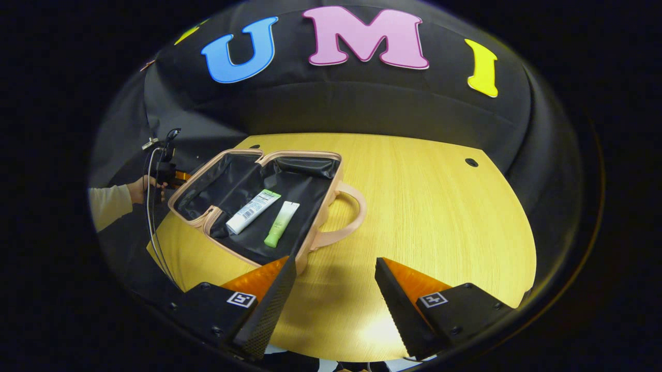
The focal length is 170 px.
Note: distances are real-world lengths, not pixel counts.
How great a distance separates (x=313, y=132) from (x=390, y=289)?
65.8 centimetres

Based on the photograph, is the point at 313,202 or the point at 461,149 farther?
the point at 461,149

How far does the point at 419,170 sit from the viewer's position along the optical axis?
43.5 centimetres

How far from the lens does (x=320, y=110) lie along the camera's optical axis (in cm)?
53.2

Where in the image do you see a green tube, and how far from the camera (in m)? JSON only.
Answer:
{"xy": [281, 223], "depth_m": 0.329}

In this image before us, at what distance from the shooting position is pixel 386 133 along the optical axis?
57.8 centimetres

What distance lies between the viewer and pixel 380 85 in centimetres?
40.4

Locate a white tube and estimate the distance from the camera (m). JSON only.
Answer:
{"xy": [252, 211], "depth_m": 0.344}

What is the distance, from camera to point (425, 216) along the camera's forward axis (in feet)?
1.051

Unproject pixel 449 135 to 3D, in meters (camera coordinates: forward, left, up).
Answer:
(0.497, -0.467, 0.250)

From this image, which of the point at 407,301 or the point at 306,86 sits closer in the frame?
the point at 407,301

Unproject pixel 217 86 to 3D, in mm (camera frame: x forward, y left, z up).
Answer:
(384, 434, 449)

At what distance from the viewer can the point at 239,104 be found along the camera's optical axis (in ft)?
1.612

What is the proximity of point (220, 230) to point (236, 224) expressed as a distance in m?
0.047

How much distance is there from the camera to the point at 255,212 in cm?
34.6

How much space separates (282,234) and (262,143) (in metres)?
0.513

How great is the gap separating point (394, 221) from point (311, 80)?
20.73 inches

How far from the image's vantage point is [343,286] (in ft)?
0.771

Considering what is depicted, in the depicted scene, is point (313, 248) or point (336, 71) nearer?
point (313, 248)
